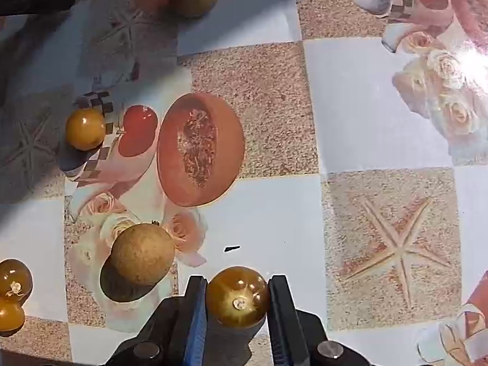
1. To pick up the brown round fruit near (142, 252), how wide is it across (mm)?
24 mm
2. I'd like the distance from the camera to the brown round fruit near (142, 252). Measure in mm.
123 mm
